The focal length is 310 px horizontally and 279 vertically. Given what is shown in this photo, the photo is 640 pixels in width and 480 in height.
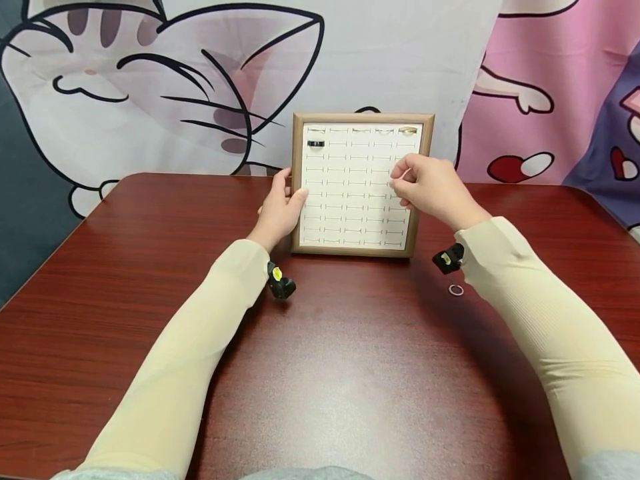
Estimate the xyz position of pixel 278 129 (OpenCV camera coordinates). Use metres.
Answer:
(-0.084, -0.243, 0.612)

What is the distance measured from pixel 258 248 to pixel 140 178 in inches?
18.76

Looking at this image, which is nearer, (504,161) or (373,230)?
(373,230)

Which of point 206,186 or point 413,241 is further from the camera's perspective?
point 206,186

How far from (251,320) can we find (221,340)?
0.10 metres

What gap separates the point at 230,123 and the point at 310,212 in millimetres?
281

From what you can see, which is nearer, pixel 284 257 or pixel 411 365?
pixel 411 365

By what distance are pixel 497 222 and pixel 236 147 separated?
51.3 centimetres

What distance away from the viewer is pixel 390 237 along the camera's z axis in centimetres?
50.0

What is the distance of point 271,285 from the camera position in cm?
40.9

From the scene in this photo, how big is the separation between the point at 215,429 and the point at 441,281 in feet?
1.25

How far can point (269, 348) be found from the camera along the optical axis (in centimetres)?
40.0

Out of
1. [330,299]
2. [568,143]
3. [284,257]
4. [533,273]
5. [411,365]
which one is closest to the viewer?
[533,273]

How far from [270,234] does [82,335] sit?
11.78 inches

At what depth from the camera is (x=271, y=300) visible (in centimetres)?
45.2

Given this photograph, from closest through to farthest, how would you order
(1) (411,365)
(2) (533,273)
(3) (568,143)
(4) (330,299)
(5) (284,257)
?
(2) (533,273) → (1) (411,365) → (4) (330,299) → (5) (284,257) → (3) (568,143)

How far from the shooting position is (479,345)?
422mm

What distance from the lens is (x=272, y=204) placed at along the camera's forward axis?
17.21 inches

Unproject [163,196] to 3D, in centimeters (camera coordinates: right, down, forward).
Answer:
(-33.4, -10.4, 63.8)

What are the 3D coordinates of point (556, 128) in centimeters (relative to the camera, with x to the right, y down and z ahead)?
(43.1, -22.7, 60.6)

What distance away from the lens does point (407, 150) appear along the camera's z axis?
0.46 meters

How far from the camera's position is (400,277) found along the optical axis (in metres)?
0.50

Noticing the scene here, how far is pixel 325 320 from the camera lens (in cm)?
43.6
